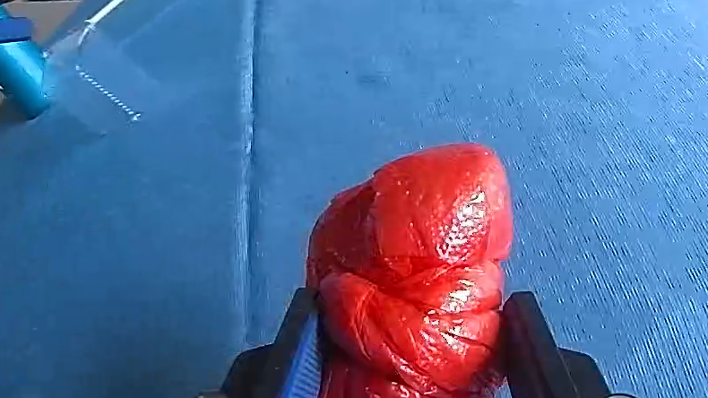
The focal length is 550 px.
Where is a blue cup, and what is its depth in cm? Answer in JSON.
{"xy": [14, 73], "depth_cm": 44.0}
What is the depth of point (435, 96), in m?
0.279
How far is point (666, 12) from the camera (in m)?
0.258
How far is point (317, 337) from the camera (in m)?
0.107
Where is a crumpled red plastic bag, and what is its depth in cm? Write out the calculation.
Location: (413, 234)
Opposite edges: (319, 317), (500, 317)
Span in pixels = 500 - 319 = 181 px
Physical span ≈ 3.7 cm
Depth = focal length × physical span / span in pixels = 550 × 3.7 / 181 = 11.2 cm
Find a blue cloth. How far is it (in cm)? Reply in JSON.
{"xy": [624, 64], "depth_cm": 24.9}
